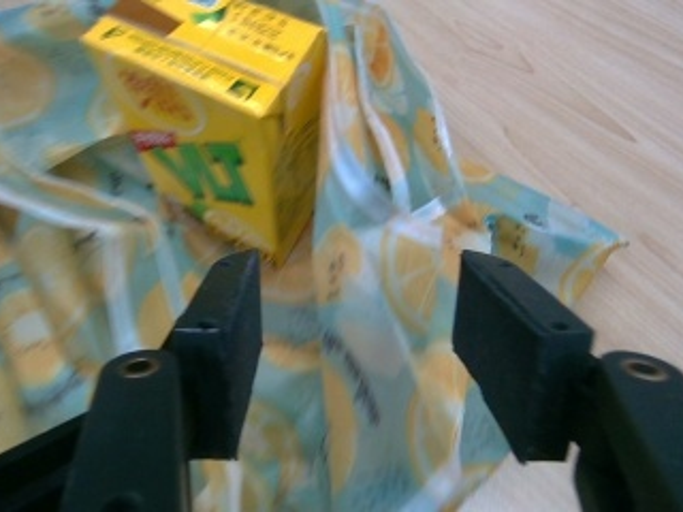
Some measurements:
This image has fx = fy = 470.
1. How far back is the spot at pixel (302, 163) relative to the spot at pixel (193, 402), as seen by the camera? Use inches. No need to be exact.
4in
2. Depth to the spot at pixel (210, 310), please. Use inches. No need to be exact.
3in
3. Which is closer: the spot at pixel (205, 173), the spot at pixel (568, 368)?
the spot at pixel (568, 368)
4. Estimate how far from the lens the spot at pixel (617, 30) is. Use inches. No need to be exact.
12in
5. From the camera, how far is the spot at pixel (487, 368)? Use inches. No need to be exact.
3in
